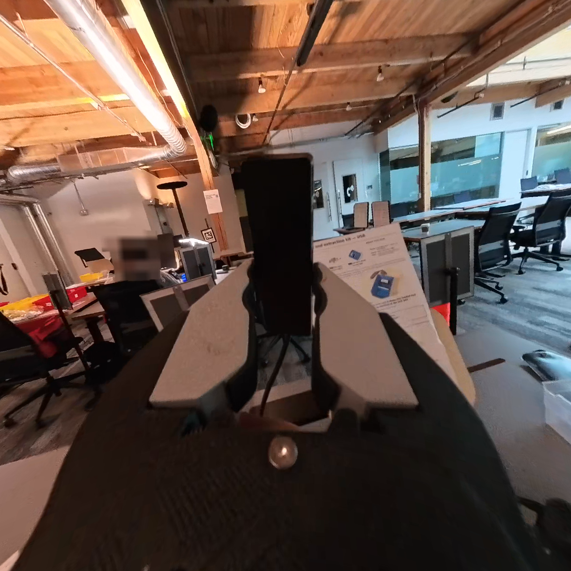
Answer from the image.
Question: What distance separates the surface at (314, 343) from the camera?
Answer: 0.080 metres

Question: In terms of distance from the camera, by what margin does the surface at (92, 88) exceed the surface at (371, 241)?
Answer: 2.466 metres

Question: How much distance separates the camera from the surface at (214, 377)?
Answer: 0.069 metres

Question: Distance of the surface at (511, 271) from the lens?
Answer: 3.258 metres

